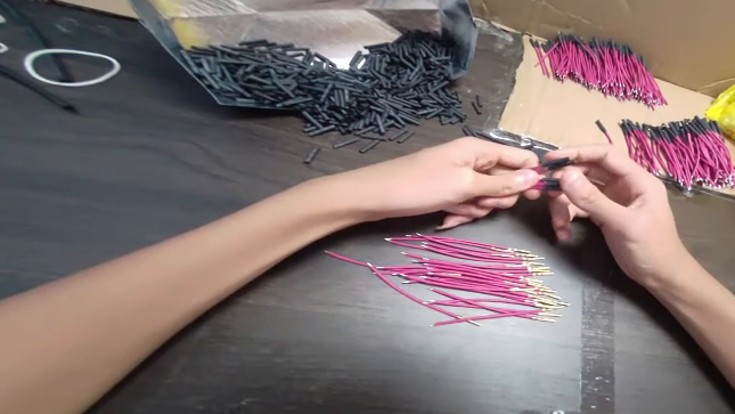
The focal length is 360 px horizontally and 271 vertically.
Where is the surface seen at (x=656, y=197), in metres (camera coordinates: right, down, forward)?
(0.176, -0.007, 0.185)

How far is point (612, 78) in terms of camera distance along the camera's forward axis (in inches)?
12.73

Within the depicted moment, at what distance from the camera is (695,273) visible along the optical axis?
171 millimetres

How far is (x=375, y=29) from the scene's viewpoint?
0.352 m

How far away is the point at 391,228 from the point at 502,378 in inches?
5.65

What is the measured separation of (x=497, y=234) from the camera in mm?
261

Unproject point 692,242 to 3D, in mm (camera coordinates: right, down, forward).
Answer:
(271, 47, 241)

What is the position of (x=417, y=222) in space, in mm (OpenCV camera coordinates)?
(33, 15, 271)

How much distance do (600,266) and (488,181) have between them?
0.431 feet

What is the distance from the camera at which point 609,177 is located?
8.42 inches

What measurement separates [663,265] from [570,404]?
124 millimetres

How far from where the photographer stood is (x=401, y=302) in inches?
9.53

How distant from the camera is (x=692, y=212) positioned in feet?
0.831

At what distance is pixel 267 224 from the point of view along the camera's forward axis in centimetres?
21.5

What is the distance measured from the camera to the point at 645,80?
1.045ft

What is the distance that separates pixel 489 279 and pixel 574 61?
1.085ft
